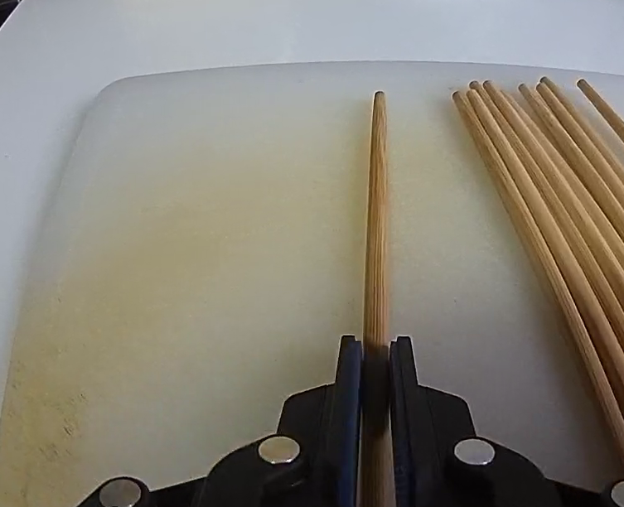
The depth at the spot at pixel 493,78 is 19.5 cm.
The camera is separated from the spot at pixel 173,393 by 13.0 cm.
distance from the spot at pixel 34,87 to the spot at pixel 484,490 is roughly 26.7 cm
The distance from the camera to the spot at pixel 127,378 is 13.3 cm.
A straight line from the spot at pixel 127,378 to the spot at pixel 274,253 would be 5.8 cm long.
Measured from the camera, the spot at pixel 34,87 is 23.0 cm away.
In camera coordinates, the spot at pixel 484,490 has a depth of 6.9 cm.
The depth of the spot at pixel 188,180 is 17.1 cm.
